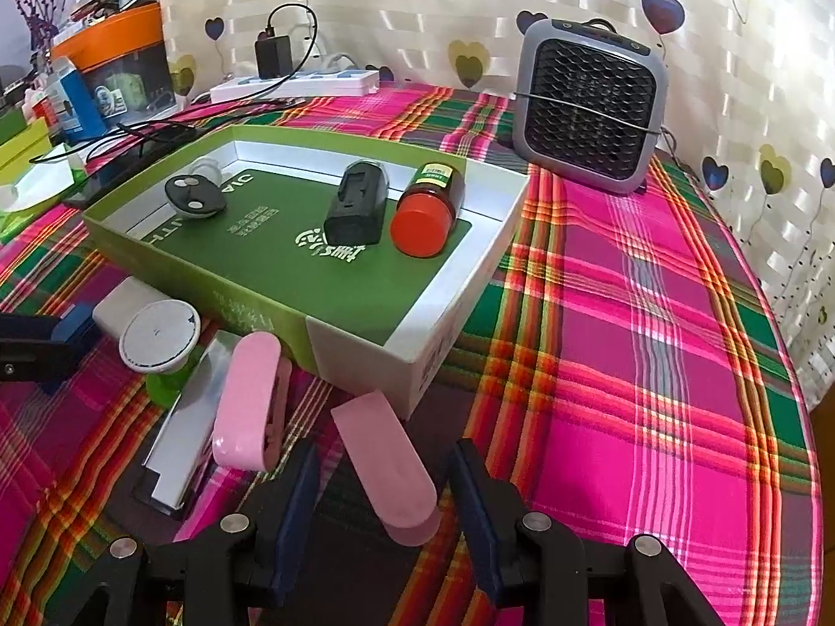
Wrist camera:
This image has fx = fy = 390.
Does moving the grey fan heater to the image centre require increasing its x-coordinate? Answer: no
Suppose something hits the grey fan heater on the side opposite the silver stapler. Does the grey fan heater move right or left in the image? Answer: left
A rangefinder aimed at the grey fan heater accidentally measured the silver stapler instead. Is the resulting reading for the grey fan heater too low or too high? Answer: too low
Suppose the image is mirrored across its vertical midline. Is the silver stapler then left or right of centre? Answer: right
